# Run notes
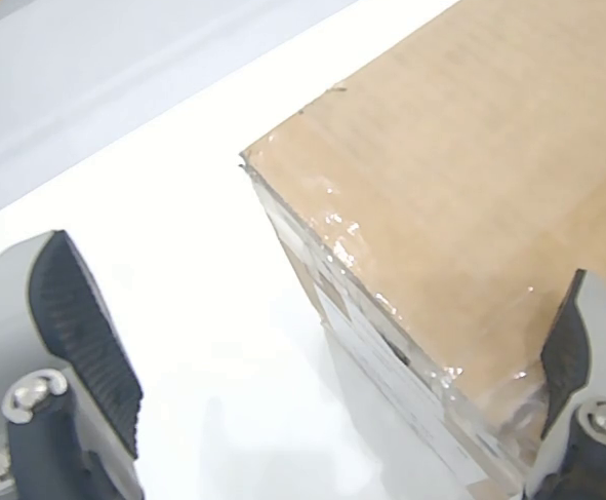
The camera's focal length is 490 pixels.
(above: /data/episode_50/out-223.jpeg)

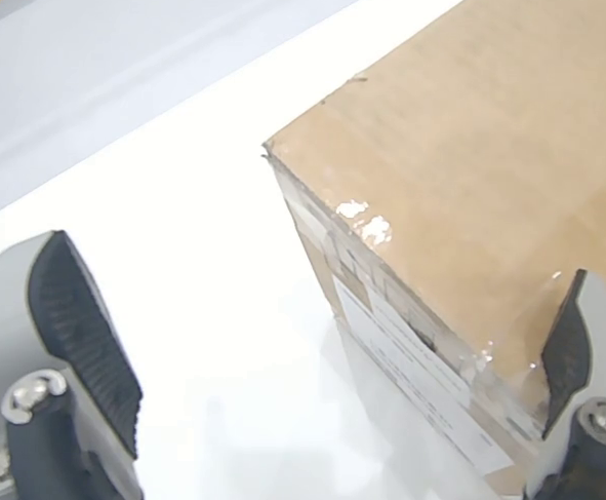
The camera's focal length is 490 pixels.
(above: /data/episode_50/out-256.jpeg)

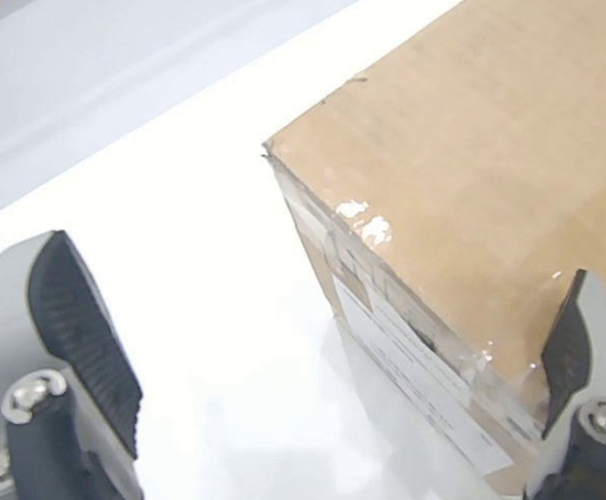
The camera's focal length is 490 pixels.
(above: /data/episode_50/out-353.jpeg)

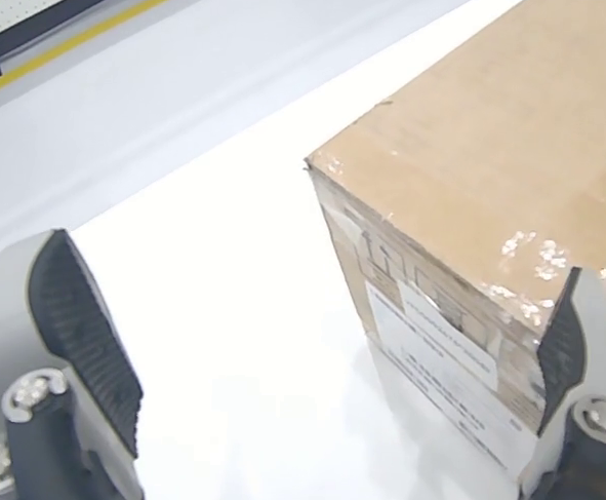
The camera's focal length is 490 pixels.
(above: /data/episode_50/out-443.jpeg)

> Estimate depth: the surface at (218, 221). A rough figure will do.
Approximately 41 cm
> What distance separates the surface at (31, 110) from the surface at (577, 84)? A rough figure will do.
Approximately 205 cm
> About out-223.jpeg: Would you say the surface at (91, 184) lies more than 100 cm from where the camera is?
No
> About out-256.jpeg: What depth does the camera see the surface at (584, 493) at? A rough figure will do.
Approximately 7 cm
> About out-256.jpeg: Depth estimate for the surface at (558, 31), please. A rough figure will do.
Approximately 17 cm
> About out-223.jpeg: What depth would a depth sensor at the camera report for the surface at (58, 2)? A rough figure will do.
Approximately 175 cm
